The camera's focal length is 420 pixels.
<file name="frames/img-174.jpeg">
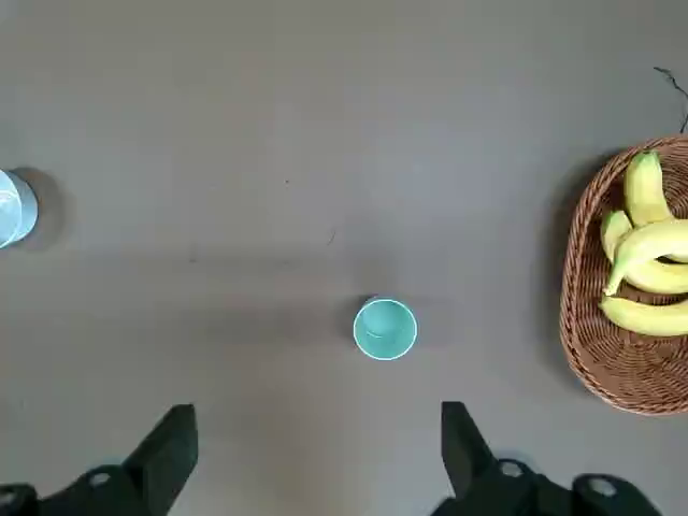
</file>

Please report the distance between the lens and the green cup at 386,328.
571 mm
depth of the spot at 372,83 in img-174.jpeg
557 mm
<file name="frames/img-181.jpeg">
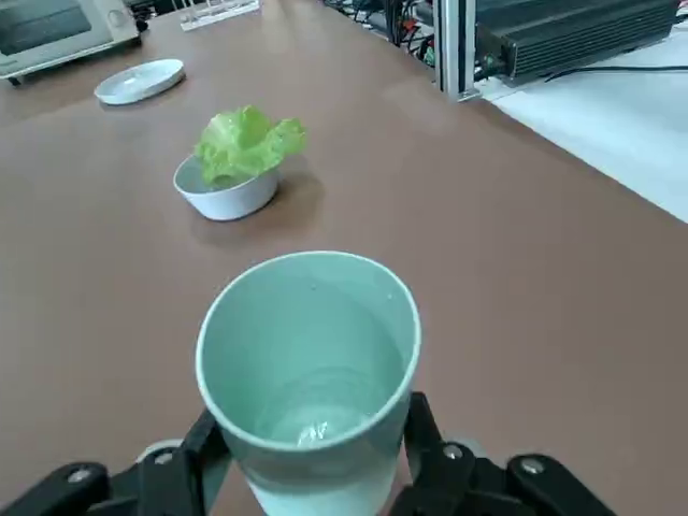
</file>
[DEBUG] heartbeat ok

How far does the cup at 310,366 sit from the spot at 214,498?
62 mm
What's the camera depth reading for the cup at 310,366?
173 mm
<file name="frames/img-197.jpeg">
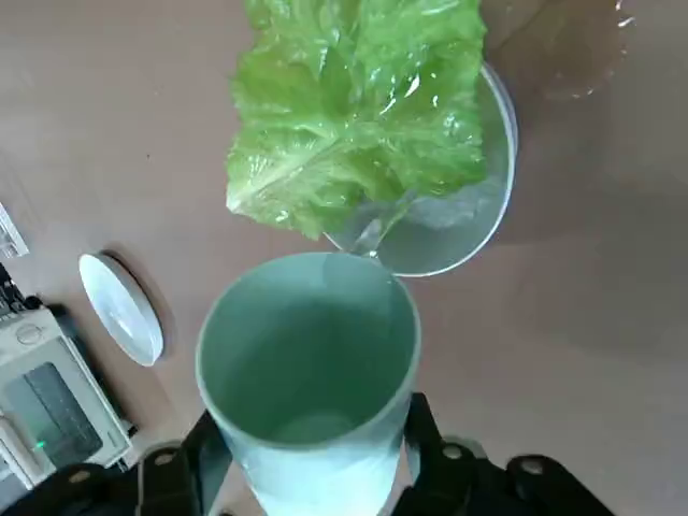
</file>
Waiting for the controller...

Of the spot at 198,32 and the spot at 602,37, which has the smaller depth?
The spot at 602,37
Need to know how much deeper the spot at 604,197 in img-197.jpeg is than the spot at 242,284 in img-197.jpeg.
48 mm
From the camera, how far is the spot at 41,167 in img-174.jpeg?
580 mm
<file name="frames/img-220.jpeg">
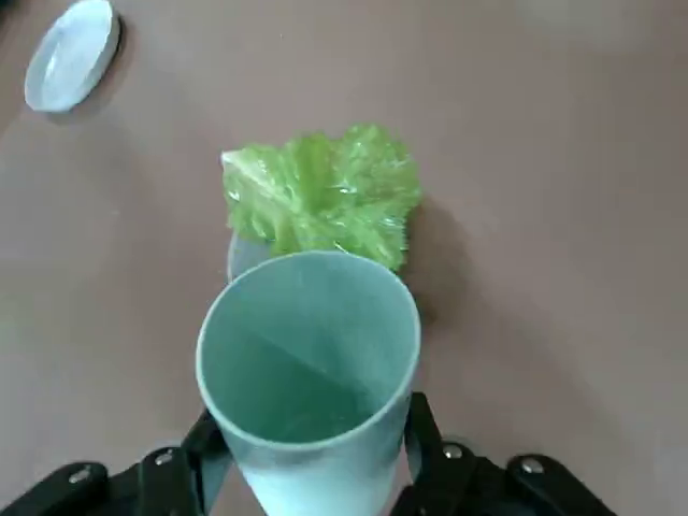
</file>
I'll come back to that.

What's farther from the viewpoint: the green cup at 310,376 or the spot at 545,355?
The spot at 545,355
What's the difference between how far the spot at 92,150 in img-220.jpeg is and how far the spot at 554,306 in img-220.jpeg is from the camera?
270 mm
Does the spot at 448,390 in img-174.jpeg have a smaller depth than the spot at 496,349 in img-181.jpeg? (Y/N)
N
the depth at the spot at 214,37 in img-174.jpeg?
556 mm
